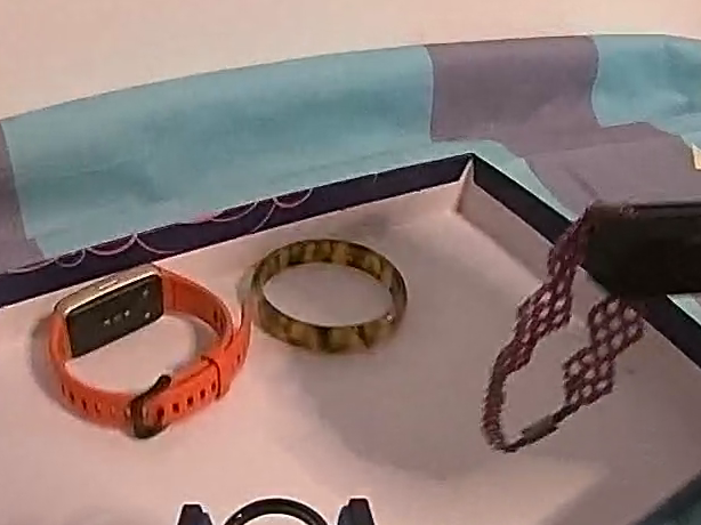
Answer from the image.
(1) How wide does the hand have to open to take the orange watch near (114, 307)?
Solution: 2.7 in.
